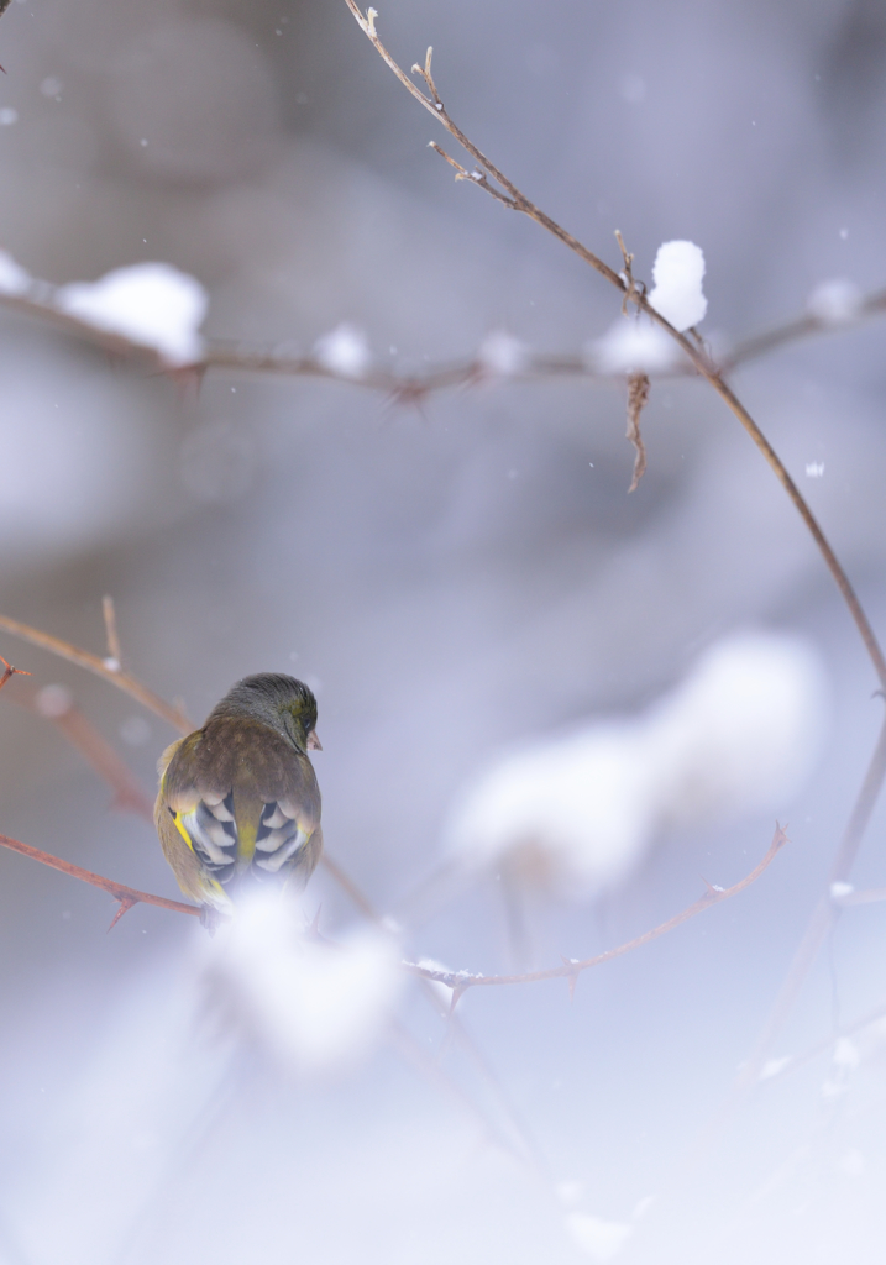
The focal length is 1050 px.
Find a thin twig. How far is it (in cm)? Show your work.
Location: (613, 953)
Edges: (419, 976), (784, 843)
Apparent size = sqrt((784 - 419)^2 + (976 - 843)^2) = 388 px
Real size: about 16.0 cm
Depth = focal length * real size / apparent size = 1050 * 16.0 / 388 = 43.3 cm
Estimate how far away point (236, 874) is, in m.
0.51
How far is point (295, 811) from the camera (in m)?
0.54
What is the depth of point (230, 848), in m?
0.52
